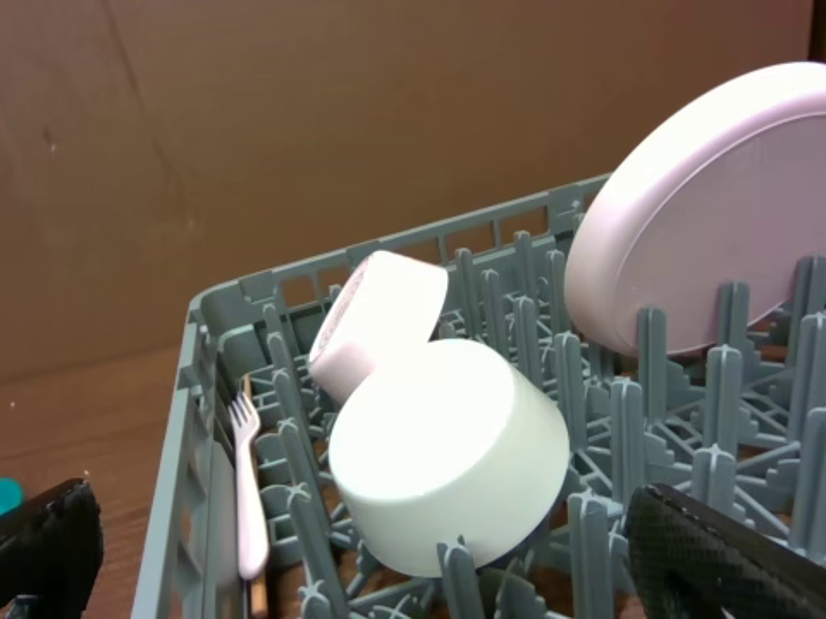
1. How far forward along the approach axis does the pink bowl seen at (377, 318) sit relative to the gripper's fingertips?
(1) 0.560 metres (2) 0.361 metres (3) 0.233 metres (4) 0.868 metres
(3) 0.233 metres
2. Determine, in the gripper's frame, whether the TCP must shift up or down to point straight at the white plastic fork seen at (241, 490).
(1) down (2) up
(1) down
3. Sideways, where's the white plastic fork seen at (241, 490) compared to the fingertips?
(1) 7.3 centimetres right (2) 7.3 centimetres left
(2) 7.3 centimetres left
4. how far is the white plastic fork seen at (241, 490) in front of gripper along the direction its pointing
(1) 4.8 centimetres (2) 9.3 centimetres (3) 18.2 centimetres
(3) 18.2 centimetres
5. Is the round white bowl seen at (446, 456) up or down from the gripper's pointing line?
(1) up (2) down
(2) down
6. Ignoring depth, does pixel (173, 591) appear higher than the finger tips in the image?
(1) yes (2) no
(2) no
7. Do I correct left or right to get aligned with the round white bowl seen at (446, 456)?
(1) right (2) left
(1) right
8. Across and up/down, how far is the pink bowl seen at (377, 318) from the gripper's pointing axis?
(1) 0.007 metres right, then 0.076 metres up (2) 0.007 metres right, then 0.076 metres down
(2) 0.007 metres right, then 0.076 metres down
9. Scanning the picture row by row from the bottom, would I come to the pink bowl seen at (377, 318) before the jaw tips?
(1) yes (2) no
(2) no
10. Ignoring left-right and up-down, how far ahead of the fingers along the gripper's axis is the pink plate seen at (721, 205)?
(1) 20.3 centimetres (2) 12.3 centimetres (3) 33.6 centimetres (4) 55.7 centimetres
(1) 20.3 centimetres
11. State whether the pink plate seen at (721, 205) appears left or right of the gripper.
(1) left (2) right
(2) right
